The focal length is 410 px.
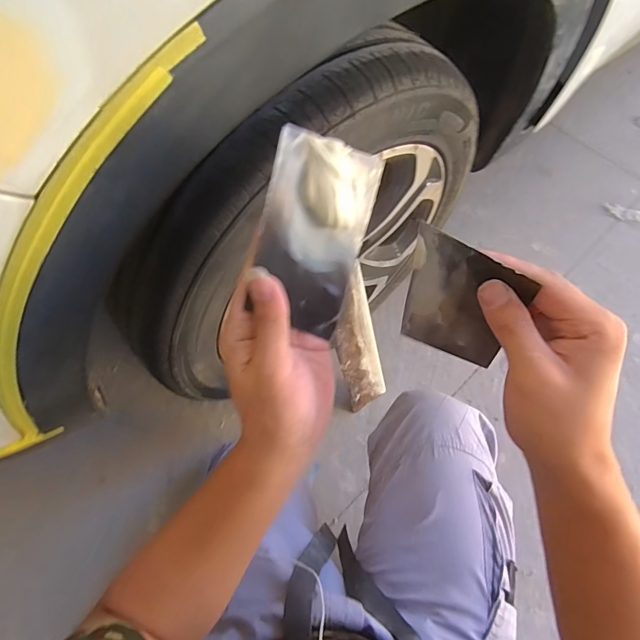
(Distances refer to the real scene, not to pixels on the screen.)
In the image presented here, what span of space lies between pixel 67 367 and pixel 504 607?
0.535 m

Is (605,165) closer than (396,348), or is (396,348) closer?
(396,348)

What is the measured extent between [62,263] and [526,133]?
32.38 inches

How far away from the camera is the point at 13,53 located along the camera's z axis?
19.8cm

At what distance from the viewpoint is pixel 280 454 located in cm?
26.6

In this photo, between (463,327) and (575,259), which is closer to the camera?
(463,327)

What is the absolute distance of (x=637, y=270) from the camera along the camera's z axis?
1.013 metres

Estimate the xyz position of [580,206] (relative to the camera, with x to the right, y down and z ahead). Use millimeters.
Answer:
(706, -308, 1112)

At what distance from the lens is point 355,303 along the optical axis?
0.739 meters

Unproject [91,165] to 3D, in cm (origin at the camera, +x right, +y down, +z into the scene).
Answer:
(-13.5, -9.1, 24.2)

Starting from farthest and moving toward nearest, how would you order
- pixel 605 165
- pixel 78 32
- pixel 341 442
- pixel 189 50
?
pixel 605 165 → pixel 341 442 → pixel 189 50 → pixel 78 32

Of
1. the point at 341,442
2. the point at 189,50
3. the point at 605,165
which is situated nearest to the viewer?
the point at 189,50

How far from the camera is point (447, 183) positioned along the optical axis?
69.4cm

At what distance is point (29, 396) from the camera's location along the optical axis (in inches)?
14.97

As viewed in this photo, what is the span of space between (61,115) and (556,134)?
4.410 feet

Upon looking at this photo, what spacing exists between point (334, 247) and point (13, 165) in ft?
0.602

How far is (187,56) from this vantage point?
23.3cm

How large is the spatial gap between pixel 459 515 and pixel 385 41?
55.6cm

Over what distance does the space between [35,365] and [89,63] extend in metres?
0.240

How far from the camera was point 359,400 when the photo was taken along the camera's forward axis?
2.906ft

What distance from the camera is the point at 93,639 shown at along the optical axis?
0.292m

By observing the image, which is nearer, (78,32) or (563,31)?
(78,32)

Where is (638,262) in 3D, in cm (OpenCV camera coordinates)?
(79.3, -14.4, 102.2)
